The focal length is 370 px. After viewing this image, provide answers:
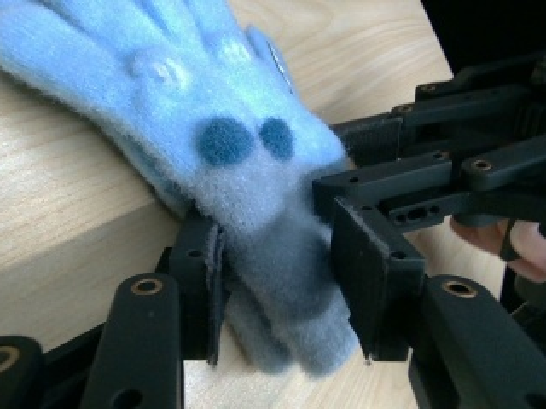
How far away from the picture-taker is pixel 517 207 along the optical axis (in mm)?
105

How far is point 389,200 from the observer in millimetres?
103

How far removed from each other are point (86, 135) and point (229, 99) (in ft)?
0.124

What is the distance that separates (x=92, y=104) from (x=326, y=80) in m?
0.137

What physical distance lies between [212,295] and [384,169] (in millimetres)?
61

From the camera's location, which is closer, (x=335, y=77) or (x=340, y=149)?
(x=340, y=149)

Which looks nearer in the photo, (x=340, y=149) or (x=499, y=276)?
(x=340, y=149)

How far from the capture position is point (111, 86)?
0.251 ft

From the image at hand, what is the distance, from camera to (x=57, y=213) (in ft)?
0.268

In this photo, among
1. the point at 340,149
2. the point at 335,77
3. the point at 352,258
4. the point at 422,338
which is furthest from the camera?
the point at 335,77

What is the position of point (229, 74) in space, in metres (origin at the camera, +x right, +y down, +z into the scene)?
(-0.012, -0.035, 0.098)

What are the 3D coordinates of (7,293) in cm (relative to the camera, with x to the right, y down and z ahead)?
(-5.4, 1.8, 7.1)

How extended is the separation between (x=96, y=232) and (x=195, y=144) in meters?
0.033

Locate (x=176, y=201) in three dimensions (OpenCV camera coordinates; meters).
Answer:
(-0.025, -0.001, 0.096)

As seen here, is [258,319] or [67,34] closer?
[67,34]

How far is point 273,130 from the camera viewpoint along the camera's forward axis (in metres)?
0.100

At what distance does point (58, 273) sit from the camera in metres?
0.079

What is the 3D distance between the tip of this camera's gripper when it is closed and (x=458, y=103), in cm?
9.0

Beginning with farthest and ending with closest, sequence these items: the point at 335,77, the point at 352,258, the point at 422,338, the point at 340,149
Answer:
the point at 335,77
the point at 340,149
the point at 352,258
the point at 422,338

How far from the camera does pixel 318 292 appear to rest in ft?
0.311

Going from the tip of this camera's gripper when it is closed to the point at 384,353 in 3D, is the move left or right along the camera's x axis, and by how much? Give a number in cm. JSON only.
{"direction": "right", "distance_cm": 1.9}

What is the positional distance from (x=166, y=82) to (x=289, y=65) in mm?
98

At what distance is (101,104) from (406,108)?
4.59 inches

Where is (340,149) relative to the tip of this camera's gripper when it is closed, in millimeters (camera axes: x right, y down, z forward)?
(19, -25, 5)

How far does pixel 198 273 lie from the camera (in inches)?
2.64

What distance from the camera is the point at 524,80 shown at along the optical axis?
0.524ft

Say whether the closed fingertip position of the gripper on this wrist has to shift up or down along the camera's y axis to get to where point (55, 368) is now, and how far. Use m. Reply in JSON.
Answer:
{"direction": "down", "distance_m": 0.016}
